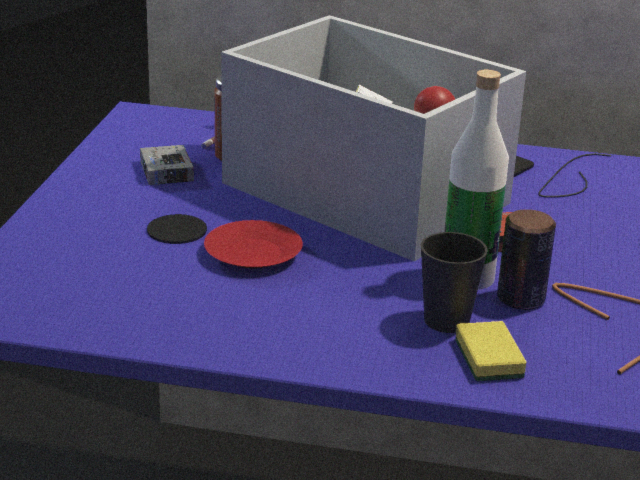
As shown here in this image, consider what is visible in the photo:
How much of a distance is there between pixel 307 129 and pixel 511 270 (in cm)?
38.3

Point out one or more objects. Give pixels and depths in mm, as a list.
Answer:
- coaster [176, 229]: 1796 mm

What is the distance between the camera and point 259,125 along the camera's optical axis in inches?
72.87

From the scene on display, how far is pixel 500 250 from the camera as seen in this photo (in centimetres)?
177.5

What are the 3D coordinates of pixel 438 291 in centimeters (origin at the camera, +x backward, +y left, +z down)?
(-154.4, -15.0, 6.5)

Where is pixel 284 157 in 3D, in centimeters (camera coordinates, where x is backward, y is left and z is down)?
(-184.0, 5.4, -12.5)

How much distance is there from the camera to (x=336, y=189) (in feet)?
5.883

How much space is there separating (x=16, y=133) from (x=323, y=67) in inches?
98.17

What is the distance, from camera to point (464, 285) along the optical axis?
1535 millimetres

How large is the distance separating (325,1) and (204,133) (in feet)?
1.238

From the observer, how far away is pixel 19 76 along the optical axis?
15.711ft

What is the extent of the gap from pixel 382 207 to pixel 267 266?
0.187 meters

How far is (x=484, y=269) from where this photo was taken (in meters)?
1.665

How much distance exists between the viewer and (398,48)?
1945mm

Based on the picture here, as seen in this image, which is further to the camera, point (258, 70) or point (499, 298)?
point (258, 70)

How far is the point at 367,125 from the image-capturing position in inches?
67.37

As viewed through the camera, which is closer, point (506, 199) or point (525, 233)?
point (525, 233)

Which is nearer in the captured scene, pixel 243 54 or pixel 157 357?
pixel 157 357
